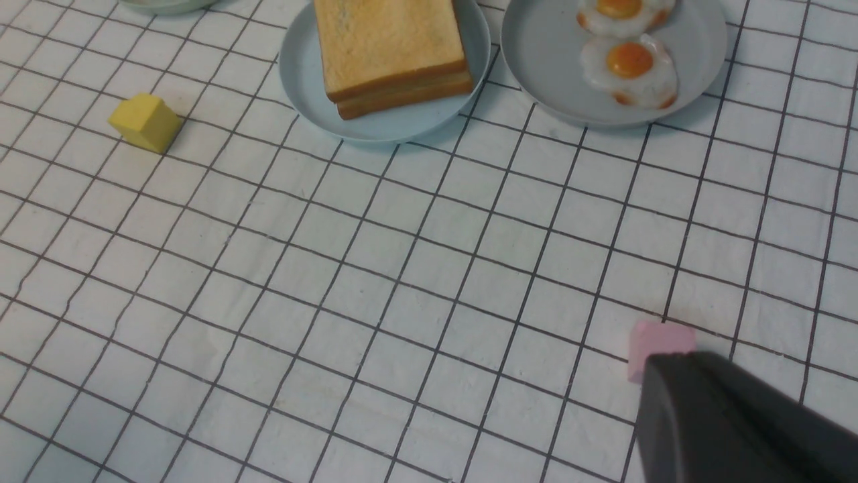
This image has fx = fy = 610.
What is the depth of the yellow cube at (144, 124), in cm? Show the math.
Actual span ≈ 4.7 cm
Edge pixels: (128, 141), (165, 104)
Apparent span = √((165 − 128)² + (141 − 104)²) = 52 px
Distance from the camera = focal length × actual span / apparent span = 610 × 4.7 / 52 = 55.1 cm
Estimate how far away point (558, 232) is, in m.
0.468
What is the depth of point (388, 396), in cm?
43.3
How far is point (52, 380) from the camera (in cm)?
46.4
